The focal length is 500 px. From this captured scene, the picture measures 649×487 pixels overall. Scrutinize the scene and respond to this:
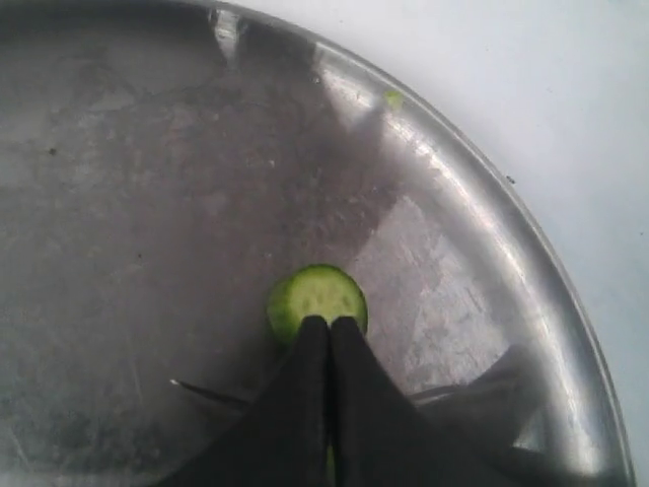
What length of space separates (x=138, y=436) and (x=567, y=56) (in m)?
0.256

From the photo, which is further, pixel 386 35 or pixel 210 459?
pixel 386 35

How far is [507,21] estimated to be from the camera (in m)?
0.244

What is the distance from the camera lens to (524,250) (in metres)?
0.181

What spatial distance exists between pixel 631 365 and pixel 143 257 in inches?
7.31

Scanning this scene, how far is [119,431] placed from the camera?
0.383 feet

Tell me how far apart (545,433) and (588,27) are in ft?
0.723

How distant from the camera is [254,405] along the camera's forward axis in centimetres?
8.0

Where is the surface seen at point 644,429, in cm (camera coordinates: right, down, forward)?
(12.0, 7.8, 18.7)

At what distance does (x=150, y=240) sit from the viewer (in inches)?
5.31

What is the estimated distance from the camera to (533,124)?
0.226 m

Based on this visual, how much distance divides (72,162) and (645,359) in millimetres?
218

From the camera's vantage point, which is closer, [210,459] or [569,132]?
[210,459]

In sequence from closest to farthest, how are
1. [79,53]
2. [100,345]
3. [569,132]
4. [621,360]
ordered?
[100,345]
[79,53]
[621,360]
[569,132]

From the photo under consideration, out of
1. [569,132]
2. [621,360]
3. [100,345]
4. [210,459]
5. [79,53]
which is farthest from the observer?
[569,132]

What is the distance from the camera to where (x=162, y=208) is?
0.139 m

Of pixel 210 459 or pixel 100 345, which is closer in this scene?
pixel 210 459

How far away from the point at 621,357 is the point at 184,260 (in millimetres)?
170

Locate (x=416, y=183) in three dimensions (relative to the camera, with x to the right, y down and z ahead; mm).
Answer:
(34, -14, 181)

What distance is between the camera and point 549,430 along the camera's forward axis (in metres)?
0.161

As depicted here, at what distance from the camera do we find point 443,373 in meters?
0.156

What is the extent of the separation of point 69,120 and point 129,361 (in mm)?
67

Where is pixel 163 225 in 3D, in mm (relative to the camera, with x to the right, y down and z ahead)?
(-44, 1, 138)
